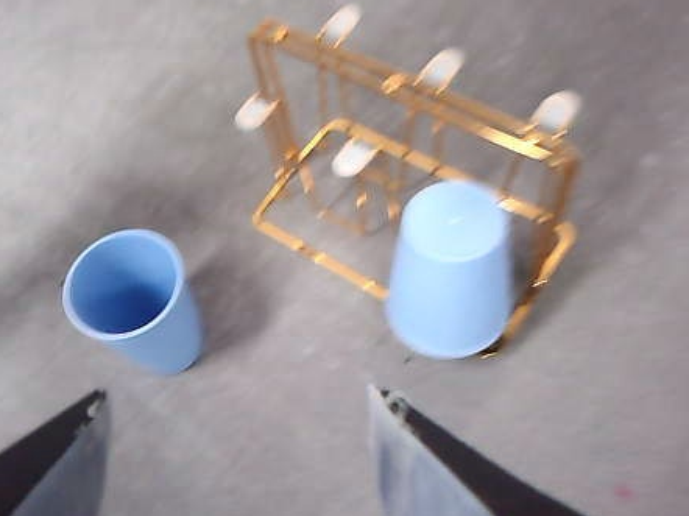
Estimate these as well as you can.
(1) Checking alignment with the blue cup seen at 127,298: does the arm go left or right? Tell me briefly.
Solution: Measured against the claw, the blue cup seen at 127,298 lies left.
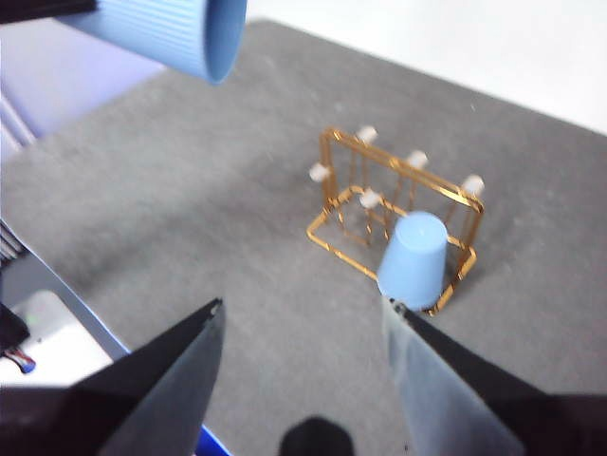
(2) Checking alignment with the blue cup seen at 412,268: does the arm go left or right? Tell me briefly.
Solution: Measured against the claw, the blue cup seen at 412,268 lies right.
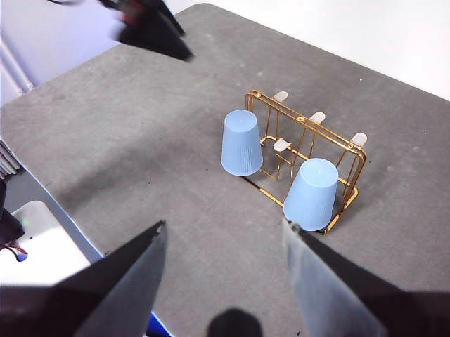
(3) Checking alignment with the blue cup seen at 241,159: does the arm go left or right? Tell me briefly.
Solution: Measured against the claw, the blue cup seen at 241,159 lies right.
